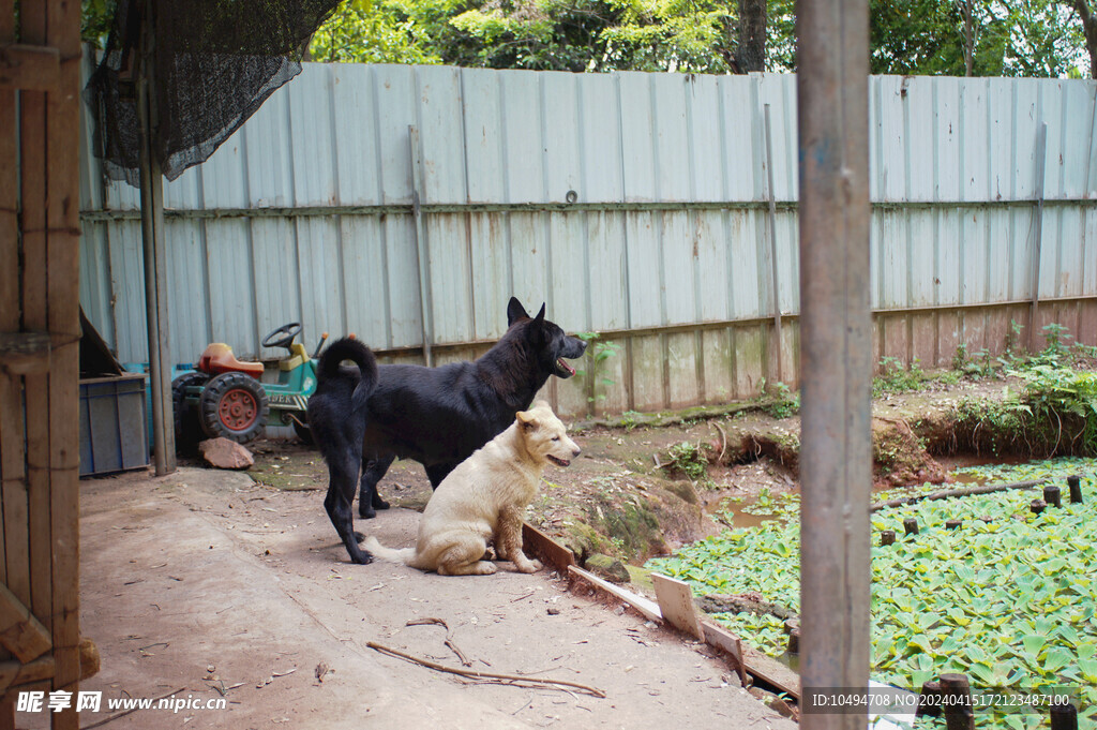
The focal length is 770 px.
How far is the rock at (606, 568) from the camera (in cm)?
457.8
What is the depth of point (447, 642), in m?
3.527
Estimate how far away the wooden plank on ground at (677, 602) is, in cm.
360.7
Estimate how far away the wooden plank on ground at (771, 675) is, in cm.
348.4
